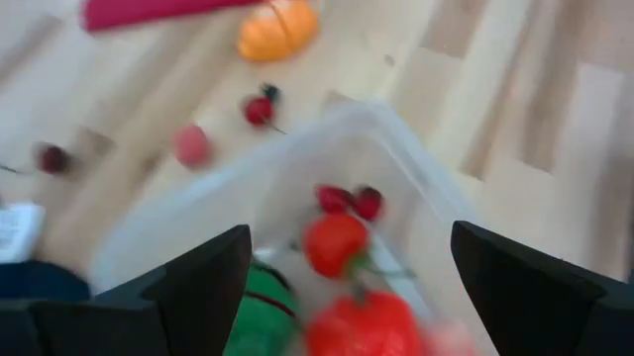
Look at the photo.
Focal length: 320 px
Q: What width must the gripper clear to close on the small red cherry @ column 369, row 198? (Unit: centimetres)
A: 1.9 centimetres
